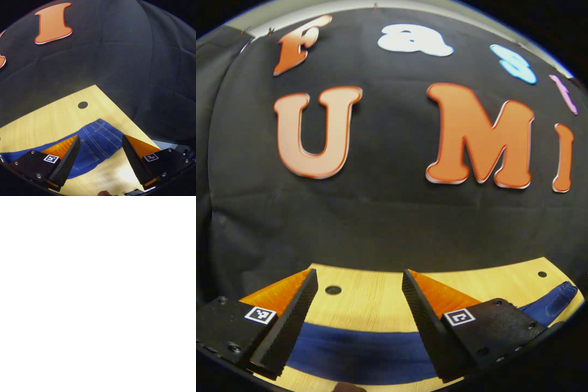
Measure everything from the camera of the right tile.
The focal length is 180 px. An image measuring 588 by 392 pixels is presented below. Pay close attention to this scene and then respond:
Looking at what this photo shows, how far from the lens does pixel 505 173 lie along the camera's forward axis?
1.425ft

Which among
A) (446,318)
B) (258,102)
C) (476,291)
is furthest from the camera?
(476,291)

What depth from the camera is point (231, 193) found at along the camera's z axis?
425 mm

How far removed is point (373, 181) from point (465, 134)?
289mm

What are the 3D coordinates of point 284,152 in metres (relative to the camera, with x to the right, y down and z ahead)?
(-0.316, -0.153, 0.435)

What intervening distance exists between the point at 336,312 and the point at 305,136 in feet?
1.988

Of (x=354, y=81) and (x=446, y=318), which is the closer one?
(x=446, y=318)

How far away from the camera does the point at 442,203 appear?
0.482m

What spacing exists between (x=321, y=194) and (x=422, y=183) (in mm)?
294

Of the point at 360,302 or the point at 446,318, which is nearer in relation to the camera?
the point at 446,318

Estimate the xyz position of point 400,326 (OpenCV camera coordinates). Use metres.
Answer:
(0.049, 0.417, 0.364)

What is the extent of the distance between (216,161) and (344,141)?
49.5 cm

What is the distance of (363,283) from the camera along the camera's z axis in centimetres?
55.0

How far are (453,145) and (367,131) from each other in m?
0.225

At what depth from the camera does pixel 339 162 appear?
17.47 inches

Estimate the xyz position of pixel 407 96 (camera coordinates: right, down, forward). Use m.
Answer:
(0.053, -0.285, 0.377)

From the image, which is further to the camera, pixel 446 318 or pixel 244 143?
pixel 244 143

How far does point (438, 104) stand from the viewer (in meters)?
0.381

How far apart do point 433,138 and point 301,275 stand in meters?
0.426

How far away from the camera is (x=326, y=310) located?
1.289 feet

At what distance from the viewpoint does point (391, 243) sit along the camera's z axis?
54.5 centimetres

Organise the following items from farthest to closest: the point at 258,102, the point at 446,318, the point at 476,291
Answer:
1. the point at 476,291
2. the point at 258,102
3. the point at 446,318

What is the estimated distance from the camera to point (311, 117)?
402 mm
